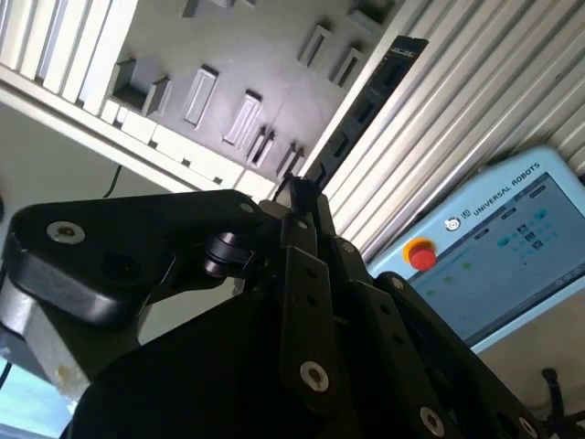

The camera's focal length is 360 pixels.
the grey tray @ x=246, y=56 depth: 13.4 inches
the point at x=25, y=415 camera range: 72.3 inches
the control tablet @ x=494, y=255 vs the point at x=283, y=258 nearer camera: The point at x=283, y=258
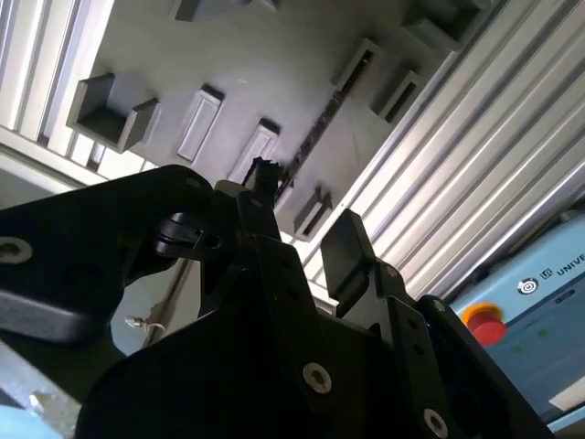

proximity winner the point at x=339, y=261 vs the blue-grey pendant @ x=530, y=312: The point at x=339, y=261
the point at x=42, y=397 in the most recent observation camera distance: 2.2 inches
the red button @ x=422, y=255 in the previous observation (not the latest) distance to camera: 15.8 inches
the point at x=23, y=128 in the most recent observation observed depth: 11.0 inches
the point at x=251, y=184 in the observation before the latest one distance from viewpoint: 16.2 inches
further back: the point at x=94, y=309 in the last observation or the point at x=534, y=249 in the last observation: The point at x=534, y=249 in the last observation
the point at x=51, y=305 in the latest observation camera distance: 2.3 inches
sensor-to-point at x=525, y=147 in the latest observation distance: 11.2 inches
